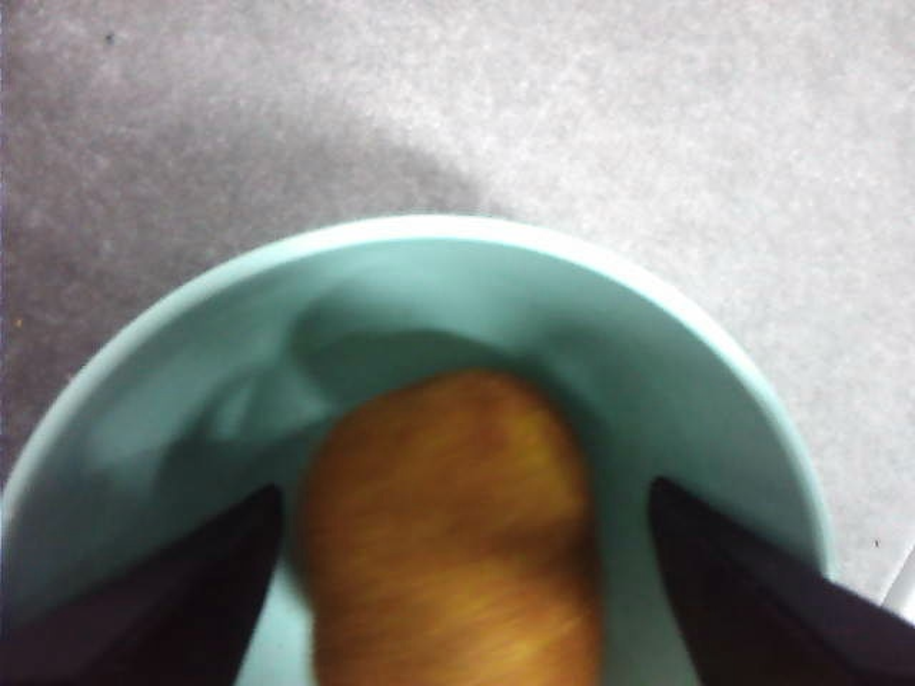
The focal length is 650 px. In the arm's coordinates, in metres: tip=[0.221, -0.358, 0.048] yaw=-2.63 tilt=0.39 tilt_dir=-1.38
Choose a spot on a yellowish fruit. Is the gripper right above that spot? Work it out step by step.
Yellowish fruit: pixel (455, 530)
Spot straight below the gripper: (473, 499)
Offset right in the image ≈ -0.006 m
Offset up in the image ≈ 0.000 m
Image right, in the arm's axes = (cos(yaw), sin(yaw)) = (cos(-2.63), sin(-2.63)) = (-0.872, -0.490)
Image up, in the arm's axes = (-sin(yaw), cos(yaw)) = (0.490, -0.872)
Move = offset right × image right + offset up × image up = -0.006 × (-0.872, -0.490) + 0.000 × (0.490, -0.872) = (0.005, 0.003) m
New position = tip + move = (0.221, -0.358) + (0.005, 0.003) = (0.226, -0.355) m
Distance to move = √(0.005² + 0.003²) = 0.006 m
Lined up (within 0.02 m)? 0.006 < 0.02, so yes
